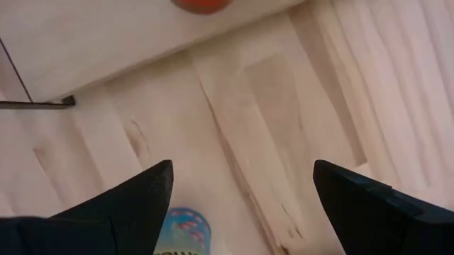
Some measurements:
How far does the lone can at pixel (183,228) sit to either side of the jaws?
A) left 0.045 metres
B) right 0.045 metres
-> A
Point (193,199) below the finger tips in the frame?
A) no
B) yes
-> B
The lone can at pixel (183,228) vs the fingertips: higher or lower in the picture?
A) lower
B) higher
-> A
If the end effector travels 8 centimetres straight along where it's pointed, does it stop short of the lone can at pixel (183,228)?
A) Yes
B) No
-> B
